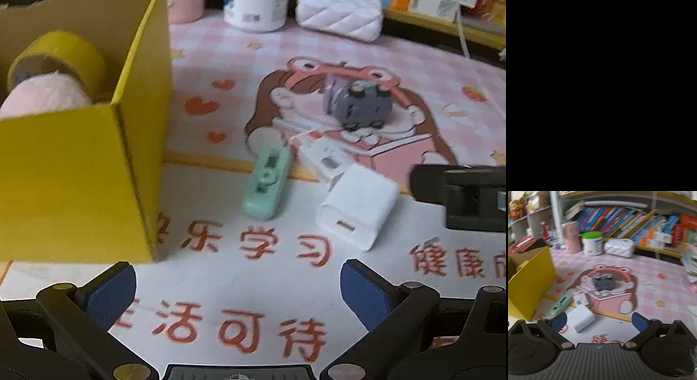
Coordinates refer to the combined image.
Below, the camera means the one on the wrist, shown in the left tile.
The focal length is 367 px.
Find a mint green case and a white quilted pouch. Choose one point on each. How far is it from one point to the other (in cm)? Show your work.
Mint green case: pixel (267, 182), depth ~ 26.3 cm
White quilted pouch: pixel (340, 10), depth ~ 47.3 cm
Gap across the image ~ 27.1 cm
Depth gap = 47.3 - 26.3 = 21.0 cm
Total distance = sqrt(gap across the image**2 + depth gap**2) = sqrt(27.1**2 + 21.0**2) = 34.3 cm
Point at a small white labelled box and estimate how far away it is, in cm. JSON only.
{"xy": [325, 158], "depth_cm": 28.9}
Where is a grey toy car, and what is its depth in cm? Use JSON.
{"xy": [362, 106], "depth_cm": 32.7}
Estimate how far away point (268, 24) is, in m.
0.492
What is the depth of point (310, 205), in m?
0.273
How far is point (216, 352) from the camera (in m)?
0.190
